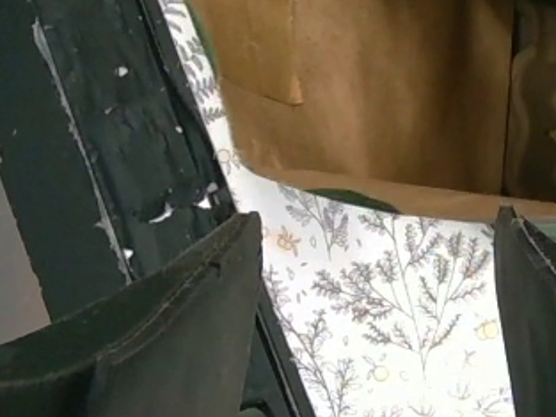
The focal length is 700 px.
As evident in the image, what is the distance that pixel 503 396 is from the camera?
402 millimetres

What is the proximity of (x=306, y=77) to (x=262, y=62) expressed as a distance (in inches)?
0.95

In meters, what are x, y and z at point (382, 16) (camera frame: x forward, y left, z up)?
(0.282, -0.043, 0.080)

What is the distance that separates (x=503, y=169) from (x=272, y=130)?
188 mm

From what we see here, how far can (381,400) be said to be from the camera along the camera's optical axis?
41.7 centimetres

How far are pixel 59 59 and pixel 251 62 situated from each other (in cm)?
26.5

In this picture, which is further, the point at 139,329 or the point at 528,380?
the point at 528,380

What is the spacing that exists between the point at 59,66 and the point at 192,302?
391 mm

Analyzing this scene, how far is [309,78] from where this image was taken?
25.2 centimetres

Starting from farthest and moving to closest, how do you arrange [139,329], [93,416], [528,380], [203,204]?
[203,204]
[528,380]
[139,329]
[93,416]

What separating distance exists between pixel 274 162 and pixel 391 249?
20.5cm

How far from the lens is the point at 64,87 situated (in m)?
0.456

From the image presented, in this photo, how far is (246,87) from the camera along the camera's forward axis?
0.225 metres

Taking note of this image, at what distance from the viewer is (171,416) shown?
0.302 feet

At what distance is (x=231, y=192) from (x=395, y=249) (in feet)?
0.343

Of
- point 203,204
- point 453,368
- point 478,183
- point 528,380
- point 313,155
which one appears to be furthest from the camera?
point 203,204

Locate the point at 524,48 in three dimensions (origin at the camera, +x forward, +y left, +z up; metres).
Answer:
(0.363, -0.135, 0.087)

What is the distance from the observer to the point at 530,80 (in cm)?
36.4

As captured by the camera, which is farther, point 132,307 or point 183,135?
point 183,135

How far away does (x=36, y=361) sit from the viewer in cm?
7.8

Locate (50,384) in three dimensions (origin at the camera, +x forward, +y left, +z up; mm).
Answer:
(65, 19, -15)

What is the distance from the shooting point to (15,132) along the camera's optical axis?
46.2 centimetres

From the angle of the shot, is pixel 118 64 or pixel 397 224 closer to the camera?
pixel 397 224
